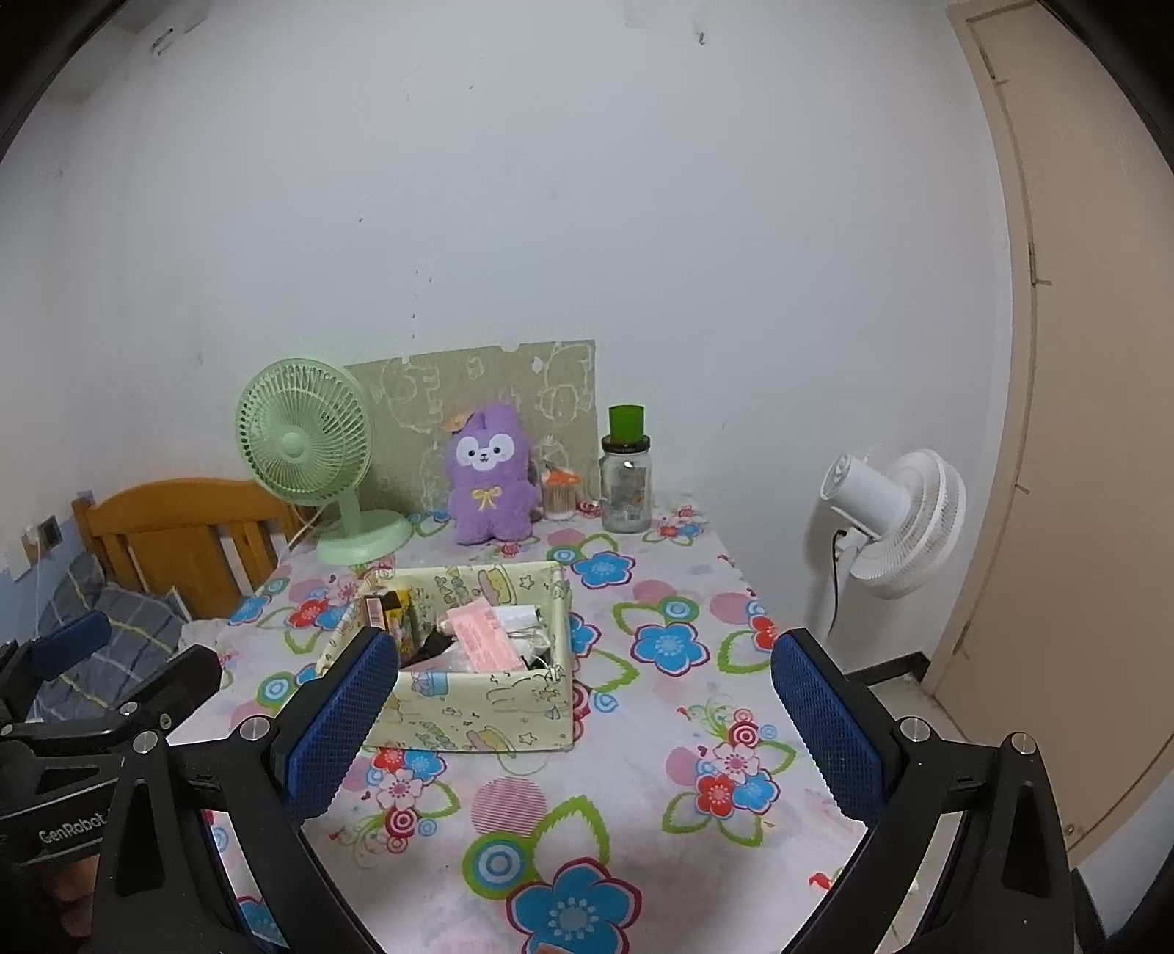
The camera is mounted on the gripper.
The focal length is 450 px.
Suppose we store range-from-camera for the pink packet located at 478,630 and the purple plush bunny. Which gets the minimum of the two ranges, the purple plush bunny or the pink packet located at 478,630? The pink packet
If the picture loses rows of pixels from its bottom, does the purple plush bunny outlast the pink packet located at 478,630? Yes
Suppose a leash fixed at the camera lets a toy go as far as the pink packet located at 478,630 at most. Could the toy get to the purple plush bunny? No
